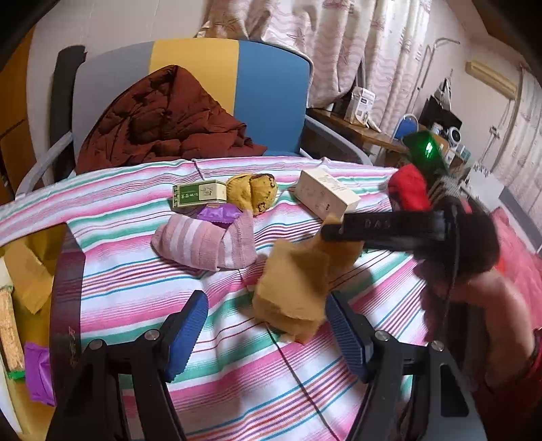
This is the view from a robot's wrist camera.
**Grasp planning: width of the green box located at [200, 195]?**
30 mm or so.

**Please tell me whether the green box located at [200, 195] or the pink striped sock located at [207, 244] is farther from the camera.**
The green box.

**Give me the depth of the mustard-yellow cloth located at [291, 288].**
Somewhere near 167 mm.

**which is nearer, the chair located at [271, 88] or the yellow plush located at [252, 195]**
Pretty sure it's the yellow plush.

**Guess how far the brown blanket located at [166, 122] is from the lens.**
The camera is 603 mm from the brown blanket located at [166, 122].

